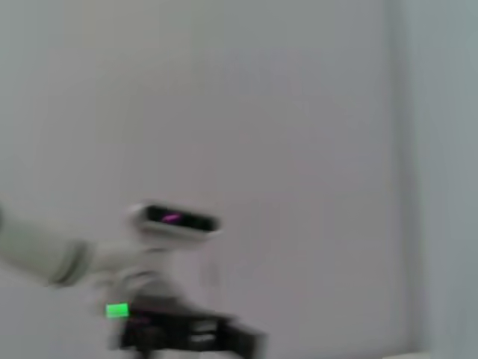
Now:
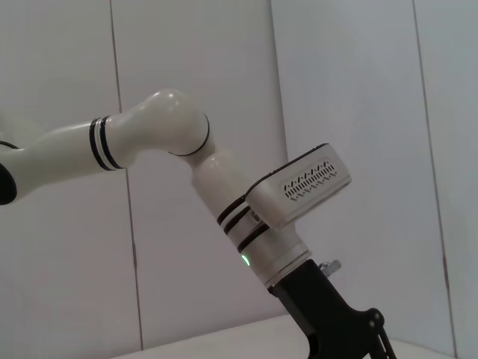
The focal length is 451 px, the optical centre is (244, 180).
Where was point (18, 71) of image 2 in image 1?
[107, 74]
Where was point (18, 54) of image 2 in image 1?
[106, 56]
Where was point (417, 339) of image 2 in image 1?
out of view
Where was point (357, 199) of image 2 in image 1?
out of view
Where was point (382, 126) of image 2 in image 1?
out of view
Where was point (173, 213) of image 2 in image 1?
[282, 221]
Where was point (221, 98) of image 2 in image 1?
[336, 78]
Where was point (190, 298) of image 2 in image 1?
[307, 322]
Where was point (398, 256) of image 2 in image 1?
out of view
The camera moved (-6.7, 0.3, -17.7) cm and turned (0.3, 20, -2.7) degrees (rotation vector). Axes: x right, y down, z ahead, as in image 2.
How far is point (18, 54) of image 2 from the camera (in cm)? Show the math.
In image 1: (106, 56)
Lens distortion: small
With the camera's turn undone = (106, 56) rotated by (-0.3, -20, 2.7) degrees = (-88, 23)
Parallax in x = -88 - 18 = -106 px
Pixels from centre = -88 - 244 = -332 px
Depth = (focal length * move right - pixels from centre * move ahead) / parallax = (451 * (-6.7) - (-332) * (-17.7)) / (-106) = (-3021.7 - 5876.4) / (-106) = -8898.1 / (-106) = 83.9 cm
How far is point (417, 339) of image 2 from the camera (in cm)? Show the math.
In image 1: out of view, so can't triangulate
Depth by eye ~ 77.1 cm
